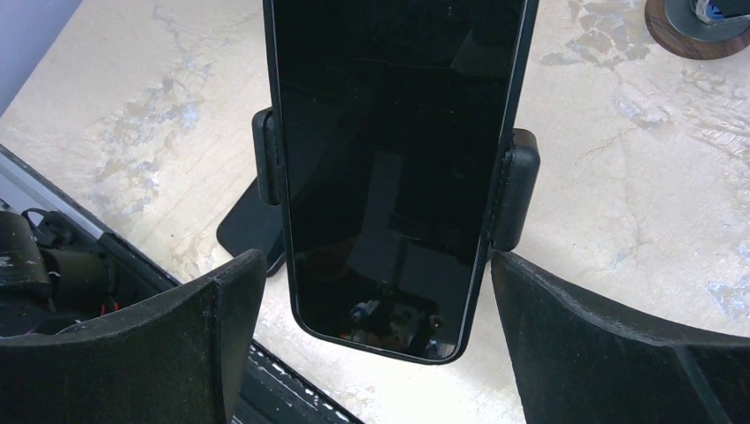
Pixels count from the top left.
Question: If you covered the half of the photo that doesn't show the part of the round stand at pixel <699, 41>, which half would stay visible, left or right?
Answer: right

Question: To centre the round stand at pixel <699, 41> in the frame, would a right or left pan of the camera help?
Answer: right

